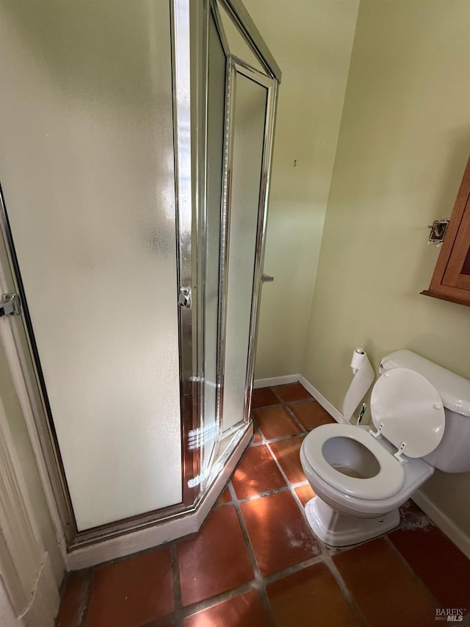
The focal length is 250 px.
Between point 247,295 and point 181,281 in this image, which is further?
point 247,295

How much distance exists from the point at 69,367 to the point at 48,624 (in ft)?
2.79

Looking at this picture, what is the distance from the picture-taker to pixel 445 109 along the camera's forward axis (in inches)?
44.6

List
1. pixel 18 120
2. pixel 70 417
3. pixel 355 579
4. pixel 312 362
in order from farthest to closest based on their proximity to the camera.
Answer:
pixel 312 362
pixel 355 579
pixel 70 417
pixel 18 120

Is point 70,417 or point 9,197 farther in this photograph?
point 70,417

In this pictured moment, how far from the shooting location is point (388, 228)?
1.43m

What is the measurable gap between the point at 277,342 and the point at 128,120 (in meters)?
1.81

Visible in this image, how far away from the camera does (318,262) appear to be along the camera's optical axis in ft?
6.65

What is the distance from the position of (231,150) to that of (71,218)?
68cm

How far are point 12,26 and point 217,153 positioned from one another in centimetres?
55

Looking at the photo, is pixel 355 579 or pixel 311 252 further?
pixel 311 252

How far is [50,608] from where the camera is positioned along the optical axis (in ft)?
2.73

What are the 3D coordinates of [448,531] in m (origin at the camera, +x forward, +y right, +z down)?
(1.19, 1.03, 1.05)

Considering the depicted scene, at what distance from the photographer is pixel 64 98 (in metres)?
0.61

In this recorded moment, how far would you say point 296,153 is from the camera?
1723 mm

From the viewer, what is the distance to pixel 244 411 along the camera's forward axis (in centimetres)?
165

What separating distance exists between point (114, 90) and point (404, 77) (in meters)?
1.52

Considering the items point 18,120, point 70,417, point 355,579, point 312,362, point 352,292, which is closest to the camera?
point 18,120

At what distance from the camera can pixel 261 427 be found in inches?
71.6

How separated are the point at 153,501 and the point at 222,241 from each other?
114 centimetres

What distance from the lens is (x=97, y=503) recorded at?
0.96 metres

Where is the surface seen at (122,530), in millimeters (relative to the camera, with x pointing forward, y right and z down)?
(1021, -464, 893)

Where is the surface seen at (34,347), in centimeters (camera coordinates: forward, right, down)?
(74, -60, 10)
